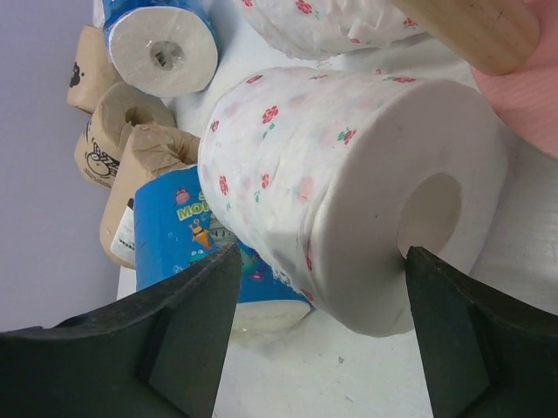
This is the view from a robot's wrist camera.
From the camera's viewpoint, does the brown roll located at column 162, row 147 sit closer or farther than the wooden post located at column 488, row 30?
farther
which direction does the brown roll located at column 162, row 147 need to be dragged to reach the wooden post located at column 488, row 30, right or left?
right
